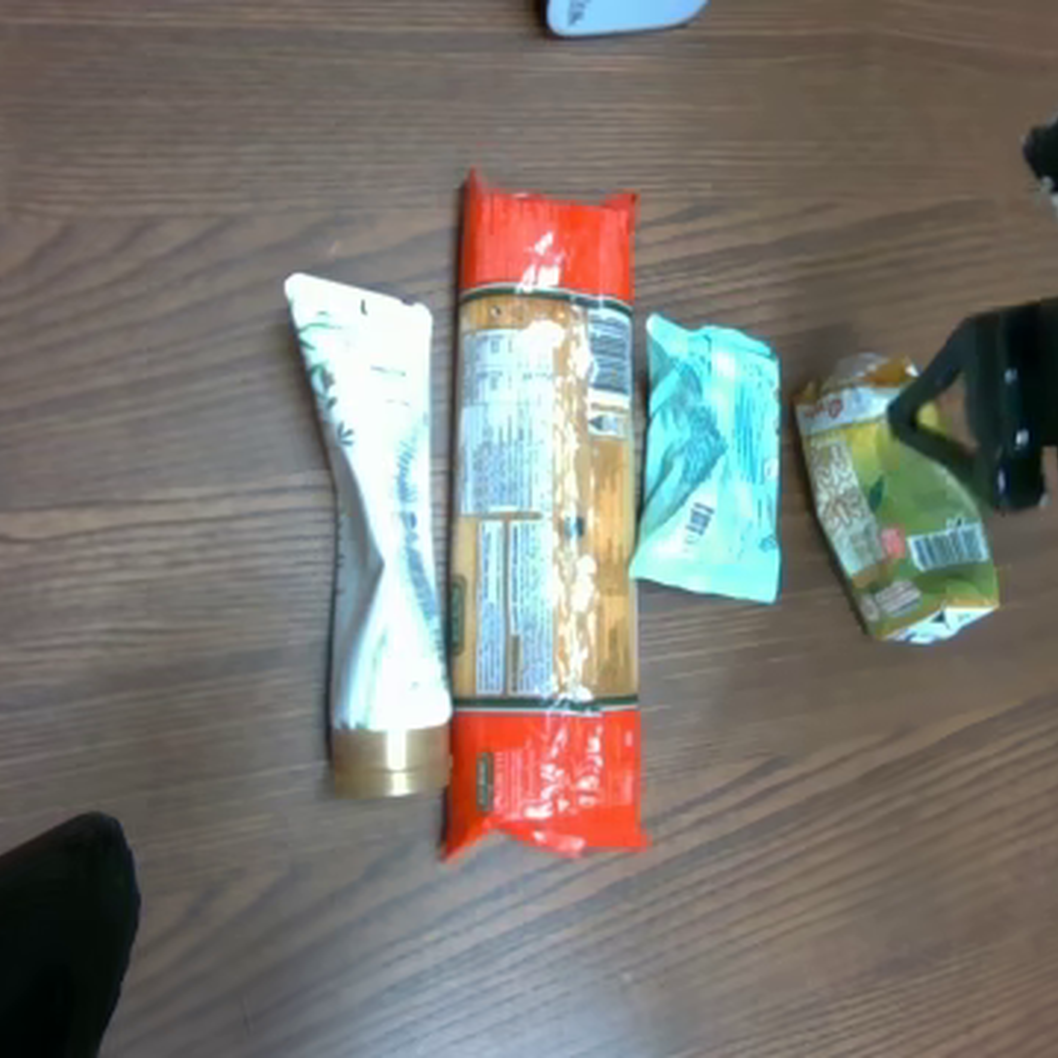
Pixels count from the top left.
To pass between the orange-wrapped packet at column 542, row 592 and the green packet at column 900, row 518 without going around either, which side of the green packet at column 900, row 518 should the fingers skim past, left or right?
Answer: left
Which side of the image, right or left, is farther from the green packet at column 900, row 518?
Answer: left
